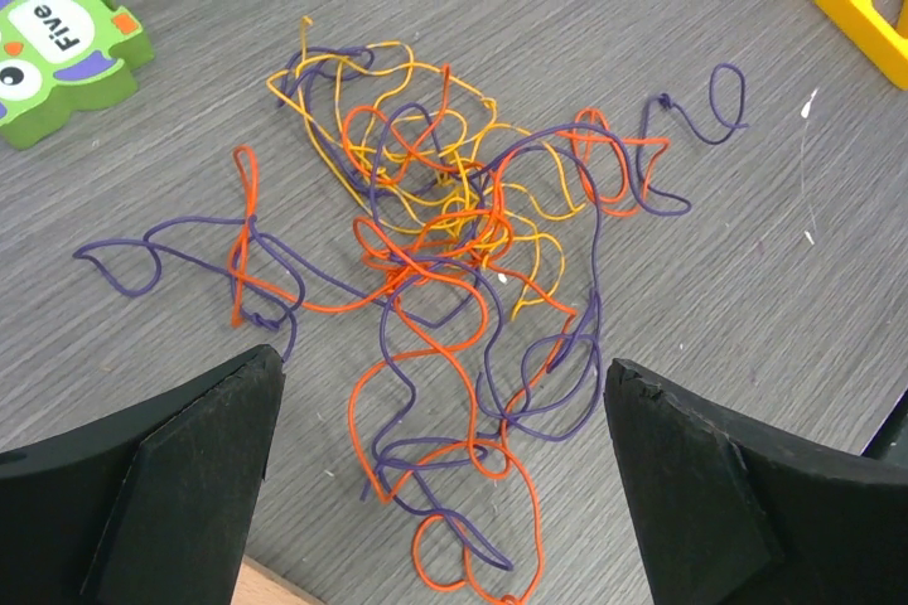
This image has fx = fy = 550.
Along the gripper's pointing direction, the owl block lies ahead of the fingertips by 5.1 inches.
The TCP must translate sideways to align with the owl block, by 6.3 inches to the left.
